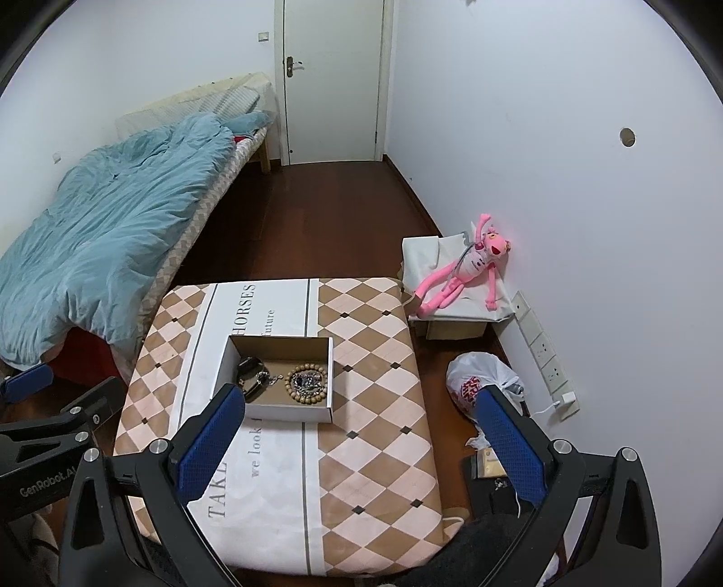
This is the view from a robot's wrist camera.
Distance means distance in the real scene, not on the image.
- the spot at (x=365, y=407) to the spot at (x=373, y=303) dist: 0.23 m
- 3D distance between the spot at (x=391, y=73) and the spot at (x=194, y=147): 1.73 m
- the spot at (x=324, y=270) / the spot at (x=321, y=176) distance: 1.19 m
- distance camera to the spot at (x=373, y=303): 0.58 m
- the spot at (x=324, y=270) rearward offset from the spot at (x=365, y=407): 0.90 m
